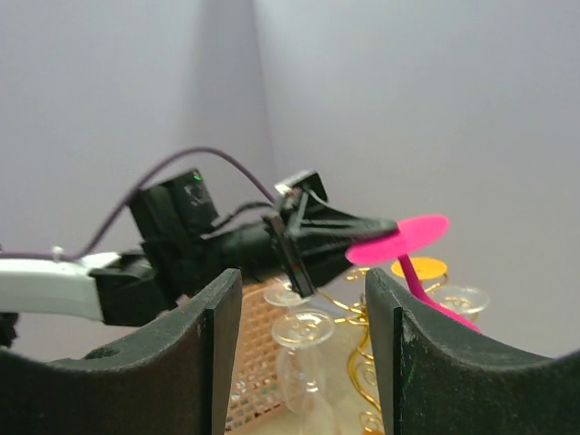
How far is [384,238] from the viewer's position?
29.7cm

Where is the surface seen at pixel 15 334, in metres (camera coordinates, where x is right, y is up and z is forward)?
(-0.345, -0.148, 0.506)

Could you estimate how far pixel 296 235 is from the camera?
31.3 cm

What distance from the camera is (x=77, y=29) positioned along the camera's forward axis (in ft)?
2.704

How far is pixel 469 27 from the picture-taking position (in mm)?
687

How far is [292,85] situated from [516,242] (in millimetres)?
642

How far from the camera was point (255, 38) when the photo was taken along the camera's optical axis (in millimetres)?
1066

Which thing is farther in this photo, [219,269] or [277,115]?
[277,115]

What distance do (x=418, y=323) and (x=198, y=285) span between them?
304 millimetres

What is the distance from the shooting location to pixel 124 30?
87.6 centimetres

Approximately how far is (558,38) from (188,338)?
0.738 metres

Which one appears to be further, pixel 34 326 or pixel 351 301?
pixel 351 301

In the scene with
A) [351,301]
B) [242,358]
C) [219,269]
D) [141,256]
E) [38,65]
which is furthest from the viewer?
[351,301]

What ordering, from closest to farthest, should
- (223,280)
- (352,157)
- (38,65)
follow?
1. (223,280)
2. (38,65)
3. (352,157)

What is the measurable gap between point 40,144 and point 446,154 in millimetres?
806

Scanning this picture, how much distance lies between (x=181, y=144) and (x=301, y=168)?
0.317 metres

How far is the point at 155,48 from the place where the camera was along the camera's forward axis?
3.011ft

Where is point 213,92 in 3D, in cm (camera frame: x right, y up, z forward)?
(-19.1, 31.0, 101.5)

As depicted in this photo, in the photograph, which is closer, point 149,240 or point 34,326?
point 149,240

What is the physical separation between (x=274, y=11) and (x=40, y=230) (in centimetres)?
73.2

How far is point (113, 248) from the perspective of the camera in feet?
2.978

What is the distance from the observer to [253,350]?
2.352 feet

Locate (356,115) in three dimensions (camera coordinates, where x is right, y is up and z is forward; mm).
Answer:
(152, 232, 913)
